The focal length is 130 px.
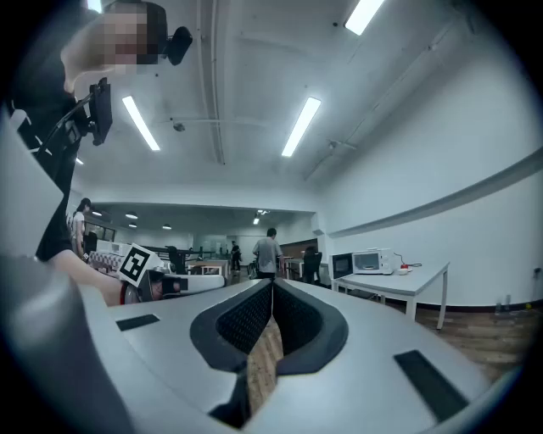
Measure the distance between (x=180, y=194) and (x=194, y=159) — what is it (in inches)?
40.92

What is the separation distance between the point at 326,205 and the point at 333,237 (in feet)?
2.902

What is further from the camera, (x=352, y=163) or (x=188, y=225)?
(x=188, y=225)

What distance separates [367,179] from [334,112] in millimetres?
1338

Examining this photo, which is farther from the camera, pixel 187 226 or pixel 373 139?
pixel 187 226

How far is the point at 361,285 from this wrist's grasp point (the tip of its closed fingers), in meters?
1.181

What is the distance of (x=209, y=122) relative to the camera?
77.79 inches

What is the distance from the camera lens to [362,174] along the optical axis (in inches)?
84.50

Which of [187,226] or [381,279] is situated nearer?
[381,279]

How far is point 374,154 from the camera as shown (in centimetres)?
182.5

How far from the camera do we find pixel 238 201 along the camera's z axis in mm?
3101

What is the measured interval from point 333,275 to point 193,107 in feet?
9.997

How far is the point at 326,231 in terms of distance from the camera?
10.834 ft

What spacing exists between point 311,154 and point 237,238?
358.8 cm

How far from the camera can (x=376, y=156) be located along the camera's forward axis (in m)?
1.799

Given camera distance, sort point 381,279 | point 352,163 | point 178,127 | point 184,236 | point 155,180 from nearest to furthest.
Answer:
point 381,279 → point 178,127 → point 352,163 → point 155,180 → point 184,236

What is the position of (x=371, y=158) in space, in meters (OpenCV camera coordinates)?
(1.830, -1.105, 1.909)

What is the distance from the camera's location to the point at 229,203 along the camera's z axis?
3.038 meters

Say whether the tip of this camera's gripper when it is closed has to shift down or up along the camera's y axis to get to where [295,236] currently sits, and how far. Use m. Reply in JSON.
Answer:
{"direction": "down", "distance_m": 0.687}

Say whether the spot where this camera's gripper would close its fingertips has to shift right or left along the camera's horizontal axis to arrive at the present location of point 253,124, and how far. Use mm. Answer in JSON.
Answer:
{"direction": "left", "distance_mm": 334}

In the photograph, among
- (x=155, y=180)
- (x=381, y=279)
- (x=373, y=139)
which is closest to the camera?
(x=381, y=279)

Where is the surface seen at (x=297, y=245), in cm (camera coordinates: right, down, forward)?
(90.4, 99.7, 450.8)

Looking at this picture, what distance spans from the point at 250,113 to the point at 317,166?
197.9 cm

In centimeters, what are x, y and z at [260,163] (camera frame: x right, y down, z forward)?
(-30.1, -145.6, 326.7)

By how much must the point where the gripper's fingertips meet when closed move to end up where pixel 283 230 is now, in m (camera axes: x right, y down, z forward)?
(0.468, 0.443, 4.960)

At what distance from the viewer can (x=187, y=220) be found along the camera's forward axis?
13.827 ft

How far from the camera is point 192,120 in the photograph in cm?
169.3
